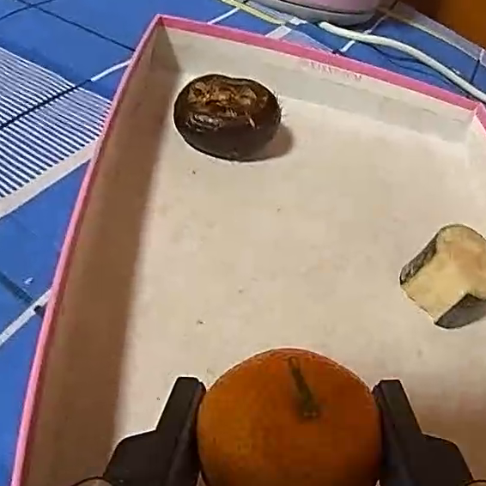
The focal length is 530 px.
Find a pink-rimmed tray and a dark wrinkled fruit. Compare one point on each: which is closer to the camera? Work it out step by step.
Pink-rimmed tray: pixel (75, 241), depth ≈ 12.9 cm
Dark wrinkled fruit: pixel (228, 115), depth ≈ 19.8 cm
Depths: 12.9 < 19.8
Closer: pink-rimmed tray
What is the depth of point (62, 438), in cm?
11.1
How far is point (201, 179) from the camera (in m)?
0.199
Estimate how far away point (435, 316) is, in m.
0.182
